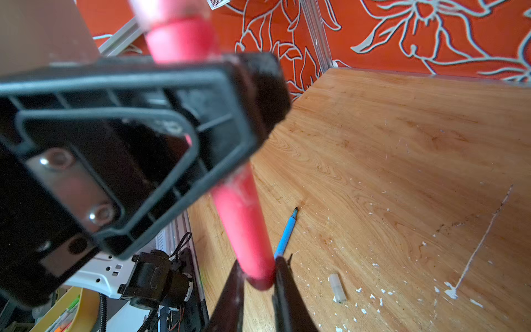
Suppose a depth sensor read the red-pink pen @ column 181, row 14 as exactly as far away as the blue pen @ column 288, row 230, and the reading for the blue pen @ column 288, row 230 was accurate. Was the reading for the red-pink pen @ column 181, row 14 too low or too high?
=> too high
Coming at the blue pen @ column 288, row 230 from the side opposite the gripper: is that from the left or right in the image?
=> right
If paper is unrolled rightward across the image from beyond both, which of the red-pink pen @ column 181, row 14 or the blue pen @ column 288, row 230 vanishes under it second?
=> the blue pen
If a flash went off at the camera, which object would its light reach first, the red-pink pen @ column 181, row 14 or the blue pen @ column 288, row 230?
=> the red-pink pen
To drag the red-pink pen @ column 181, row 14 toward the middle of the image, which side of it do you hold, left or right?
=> right
